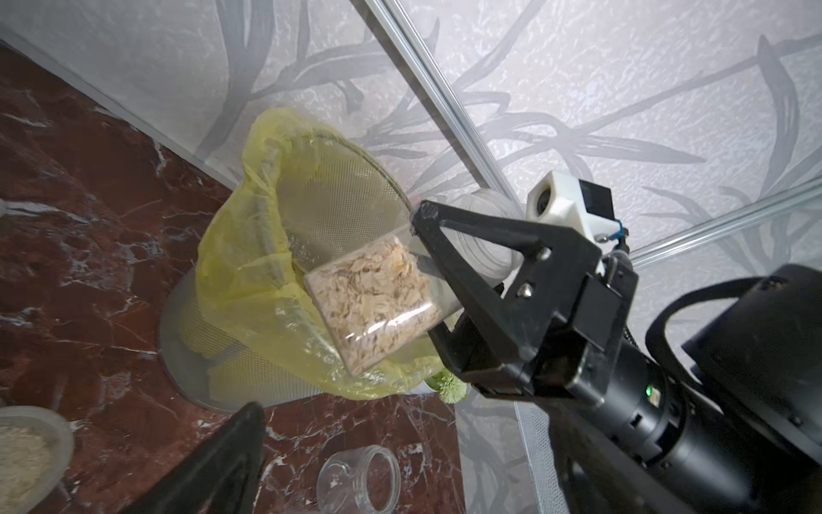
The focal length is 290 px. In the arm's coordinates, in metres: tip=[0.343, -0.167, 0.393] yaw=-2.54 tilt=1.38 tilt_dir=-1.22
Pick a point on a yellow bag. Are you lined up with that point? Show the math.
Yellow bag: pixel (231, 275)
Going straight down, the gripper lands at: (85, 511)
Gap right in the image ≈ -0.042 m, after correcting for the viewing angle (in raw pixels, the point is right of the landing spot)
Gap up in the image ≈ 0.096 m
Image right, in the arm's axes = (cos(yaw), sin(yaw)) = (cos(-2.54), sin(-2.54)) = (-0.824, -0.566)
Image up, in the arm's axes = (-sin(yaw), cos(yaw)) = (0.566, -0.824)
Move = gap right * image right + gap up * image up = -0.042 * (-0.824, -0.566) + 0.096 * (0.566, -0.824) = (0.089, -0.055) m
Target = tip + move = (0.343, -0.167) + (0.089, -0.055) = (0.432, -0.222) m
Distance to move = sqrt(0.089^2 + (-0.055)^2) = 0.105 m
Lined up (within 0.02 m)? 0.105 >= 0.02, so no
